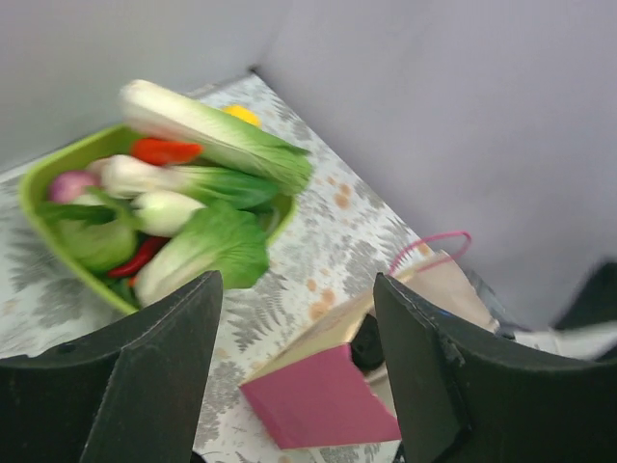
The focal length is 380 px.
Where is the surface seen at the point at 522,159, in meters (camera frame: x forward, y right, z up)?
(0.750, 0.443, 0.151)

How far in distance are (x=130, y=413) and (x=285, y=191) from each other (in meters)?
0.566

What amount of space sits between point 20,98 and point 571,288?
107.0 centimetres

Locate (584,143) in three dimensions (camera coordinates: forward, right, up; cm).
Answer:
(68.1, 51.8, 16.7)

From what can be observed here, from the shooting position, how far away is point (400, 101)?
0.810 meters

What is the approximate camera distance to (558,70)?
0.646 metres

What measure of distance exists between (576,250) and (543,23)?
1.496ft

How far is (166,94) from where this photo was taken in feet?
1.664

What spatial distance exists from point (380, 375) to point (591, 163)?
22.15 inches

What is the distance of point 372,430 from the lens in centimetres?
36.7

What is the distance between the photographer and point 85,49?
49.1 cm

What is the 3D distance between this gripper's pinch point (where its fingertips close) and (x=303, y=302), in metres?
0.521

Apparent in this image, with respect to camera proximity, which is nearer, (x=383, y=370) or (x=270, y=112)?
(x=383, y=370)

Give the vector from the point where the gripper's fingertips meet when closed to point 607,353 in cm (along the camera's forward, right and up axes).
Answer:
(21.6, 30.2, -9.8)

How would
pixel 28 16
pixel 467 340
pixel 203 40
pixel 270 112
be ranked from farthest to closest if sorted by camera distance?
1. pixel 270 112
2. pixel 203 40
3. pixel 28 16
4. pixel 467 340

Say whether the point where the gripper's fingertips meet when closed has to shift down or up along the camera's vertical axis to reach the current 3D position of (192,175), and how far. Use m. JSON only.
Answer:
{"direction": "up", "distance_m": 0.102}

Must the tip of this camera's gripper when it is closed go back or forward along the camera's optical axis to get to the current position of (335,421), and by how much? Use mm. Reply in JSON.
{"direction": "forward", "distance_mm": 253}

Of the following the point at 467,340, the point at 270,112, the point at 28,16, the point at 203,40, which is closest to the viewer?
the point at 467,340

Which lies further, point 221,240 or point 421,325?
point 221,240

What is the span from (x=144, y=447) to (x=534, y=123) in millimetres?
826

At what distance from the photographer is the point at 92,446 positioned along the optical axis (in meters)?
0.063

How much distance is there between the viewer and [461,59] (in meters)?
0.711

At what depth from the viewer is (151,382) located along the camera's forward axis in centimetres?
8.2

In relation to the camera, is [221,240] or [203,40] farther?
[203,40]

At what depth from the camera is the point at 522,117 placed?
711 mm

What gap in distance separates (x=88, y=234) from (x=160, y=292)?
0.345ft

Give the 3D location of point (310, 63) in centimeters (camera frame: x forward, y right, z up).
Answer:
(86.7, 2.3, 39.5)
